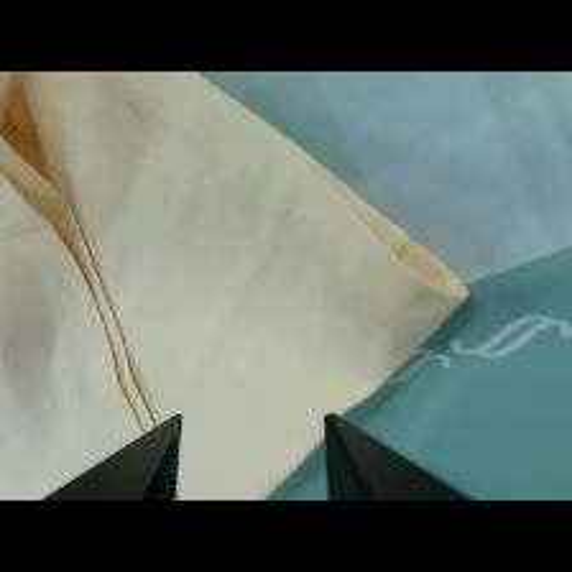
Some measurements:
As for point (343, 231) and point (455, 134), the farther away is point (343, 231).
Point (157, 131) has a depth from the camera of 23 centimetres.
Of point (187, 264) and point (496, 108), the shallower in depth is point (496, 108).
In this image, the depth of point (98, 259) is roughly 27 centimetres.
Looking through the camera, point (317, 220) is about 20 centimetres away.
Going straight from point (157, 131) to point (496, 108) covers 12 centimetres.
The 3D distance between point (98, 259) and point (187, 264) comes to 5 centimetres.
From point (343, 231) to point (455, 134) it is 5 centimetres.
